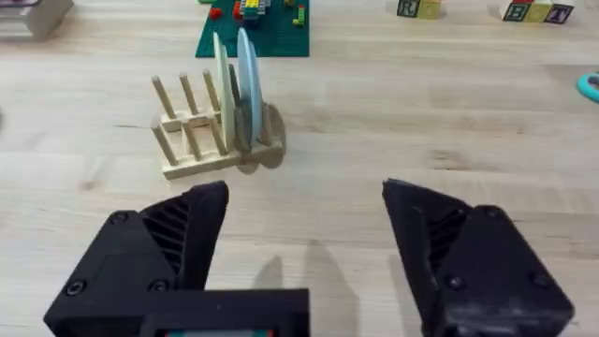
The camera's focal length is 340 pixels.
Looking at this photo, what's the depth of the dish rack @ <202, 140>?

about 15.3 in

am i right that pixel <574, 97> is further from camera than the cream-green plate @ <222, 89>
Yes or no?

yes

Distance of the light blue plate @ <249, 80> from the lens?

about 11.7 in

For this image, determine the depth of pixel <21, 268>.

about 12.1 in

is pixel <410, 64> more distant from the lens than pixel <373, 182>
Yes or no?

yes

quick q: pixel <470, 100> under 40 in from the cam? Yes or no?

yes

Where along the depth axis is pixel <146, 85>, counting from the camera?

about 17.6 in

